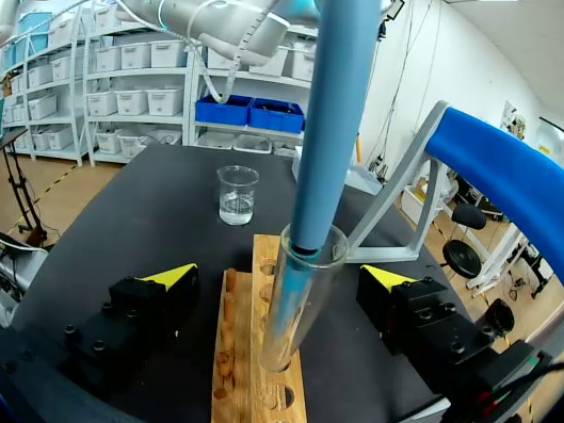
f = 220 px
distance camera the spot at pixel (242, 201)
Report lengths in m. 0.349 meters
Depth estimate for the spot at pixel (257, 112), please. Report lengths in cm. 153.8 centimeters
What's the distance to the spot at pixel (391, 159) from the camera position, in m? 2.517 meters
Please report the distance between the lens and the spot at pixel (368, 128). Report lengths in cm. 224.3 centimeters
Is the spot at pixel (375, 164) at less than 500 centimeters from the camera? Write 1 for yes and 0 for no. 1
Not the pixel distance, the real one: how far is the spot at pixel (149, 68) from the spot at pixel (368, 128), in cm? 225.3 centimeters
